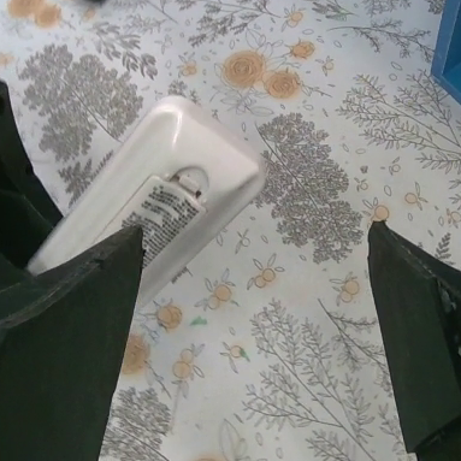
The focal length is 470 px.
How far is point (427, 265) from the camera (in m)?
0.108
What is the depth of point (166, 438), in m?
0.321
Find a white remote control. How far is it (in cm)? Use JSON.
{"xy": [182, 175], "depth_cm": 16.2}
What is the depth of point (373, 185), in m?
0.360
